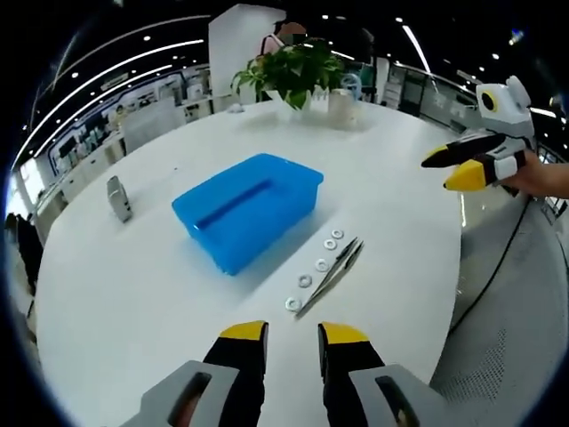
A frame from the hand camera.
The spot at pixel (228,74) is further than the spot at pixel (181,165) by how much? Answer: 164.3 cm
I'd like the distance from the camera to the spot at pixel (293,223). Answer: 24.8 cm
Between the spot at pixel (395,148) and the spot at pixel (428,102), how much farther out is the latter? Answer: 289.5 cm
How far is the spot at pixel (169,254) from where the picture was taken? Answer: 21.4 cm
